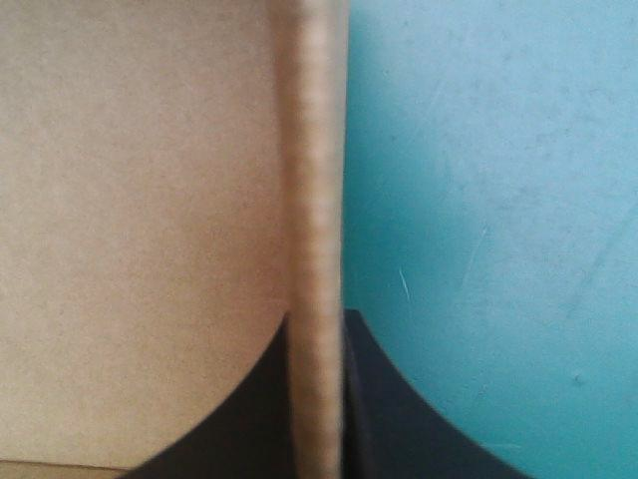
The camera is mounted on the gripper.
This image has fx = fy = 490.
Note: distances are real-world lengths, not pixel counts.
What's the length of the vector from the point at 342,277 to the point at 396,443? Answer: approx. 124 mm
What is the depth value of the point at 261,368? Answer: approx. 90 mm
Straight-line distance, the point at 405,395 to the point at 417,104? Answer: approx. 118 mm
